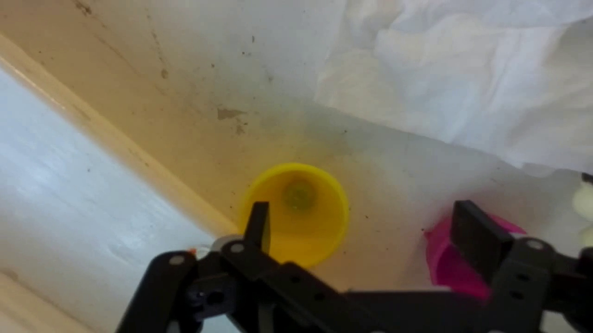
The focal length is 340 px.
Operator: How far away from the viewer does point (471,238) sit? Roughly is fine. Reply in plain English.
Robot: It's 14 cm away.
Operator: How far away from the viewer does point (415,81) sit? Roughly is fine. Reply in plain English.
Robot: It's 18 cm away.
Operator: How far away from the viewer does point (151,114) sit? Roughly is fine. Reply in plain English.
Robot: It's 20 cm away.
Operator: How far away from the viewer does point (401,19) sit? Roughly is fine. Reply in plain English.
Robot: It's 17 cm away.
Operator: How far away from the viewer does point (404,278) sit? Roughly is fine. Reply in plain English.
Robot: It's 23 cm away.
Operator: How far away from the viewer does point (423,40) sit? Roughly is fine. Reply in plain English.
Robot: It's 17 cm away.
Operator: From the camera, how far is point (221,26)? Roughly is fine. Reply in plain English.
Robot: The camera is 18 cm from point (221,26).
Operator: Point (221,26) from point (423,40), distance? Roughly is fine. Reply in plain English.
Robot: About 11 cm, straight-line.
